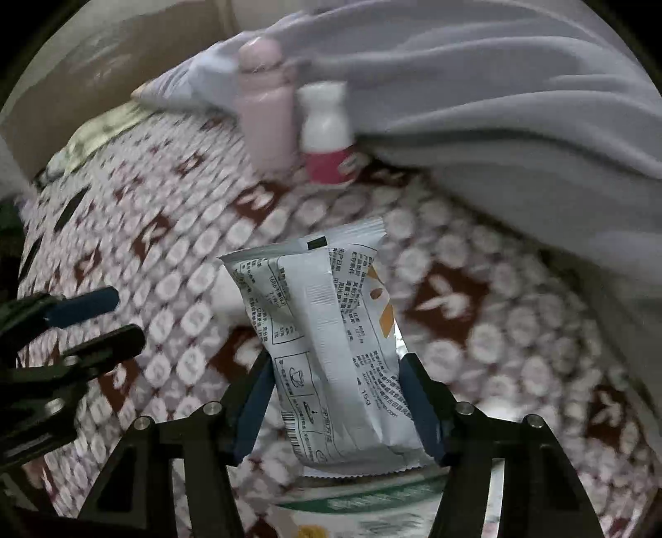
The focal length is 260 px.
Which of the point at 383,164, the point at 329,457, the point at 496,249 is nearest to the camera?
the point at 329,457

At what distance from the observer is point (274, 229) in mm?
216

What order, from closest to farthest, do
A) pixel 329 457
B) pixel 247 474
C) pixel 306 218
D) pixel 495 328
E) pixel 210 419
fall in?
pixel 210 419 < pixel 329 457 < pixel 247 474 < pixel 495 328 < pixel 306 218

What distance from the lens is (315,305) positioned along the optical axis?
92 millimetres

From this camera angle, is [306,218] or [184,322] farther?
[306,218]

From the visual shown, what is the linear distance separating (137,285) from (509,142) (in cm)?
32.6

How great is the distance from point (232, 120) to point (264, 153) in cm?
24.8

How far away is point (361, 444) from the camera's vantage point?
0.280ft

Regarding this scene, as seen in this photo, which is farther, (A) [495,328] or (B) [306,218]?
(B) [306,218]

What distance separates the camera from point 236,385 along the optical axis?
0.283ft

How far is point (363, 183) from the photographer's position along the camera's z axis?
0.774 feet

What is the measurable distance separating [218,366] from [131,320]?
0.111 m

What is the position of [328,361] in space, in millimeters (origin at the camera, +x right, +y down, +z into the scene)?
(-2, 24, 88)

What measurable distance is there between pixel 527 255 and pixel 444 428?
186 mm

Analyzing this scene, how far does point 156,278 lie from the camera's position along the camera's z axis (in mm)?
203

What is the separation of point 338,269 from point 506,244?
0.542 ft

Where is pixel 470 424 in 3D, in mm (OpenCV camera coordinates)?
(42, 40, 62)

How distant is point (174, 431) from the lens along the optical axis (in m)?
0.063

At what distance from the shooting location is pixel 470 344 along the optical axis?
0.151m

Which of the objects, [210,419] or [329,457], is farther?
[329,457]

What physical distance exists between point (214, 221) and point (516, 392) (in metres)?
0.294

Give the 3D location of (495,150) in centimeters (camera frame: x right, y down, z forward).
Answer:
(10.1, -8.9, 11.7)

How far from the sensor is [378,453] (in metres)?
0.085
